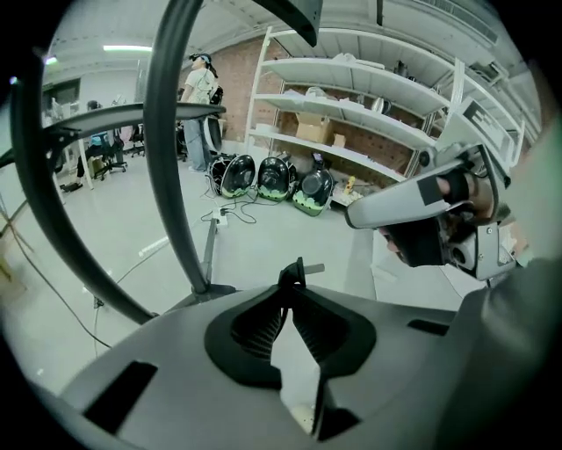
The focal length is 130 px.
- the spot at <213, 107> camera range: 20.0 cm
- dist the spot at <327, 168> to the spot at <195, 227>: 160.3 cm
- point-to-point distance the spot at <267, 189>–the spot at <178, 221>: 101.6 cm
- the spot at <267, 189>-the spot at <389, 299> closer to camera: the spot at <389, 299>
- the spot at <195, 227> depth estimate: 78.5 cm
